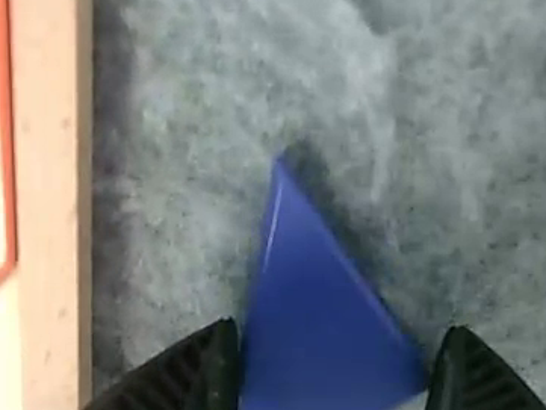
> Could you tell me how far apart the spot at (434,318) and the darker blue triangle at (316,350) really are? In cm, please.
Around 2.3 cm.
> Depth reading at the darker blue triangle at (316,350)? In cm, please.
Around 11.4 cm.
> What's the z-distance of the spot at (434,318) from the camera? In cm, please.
Around 12.2 cm.
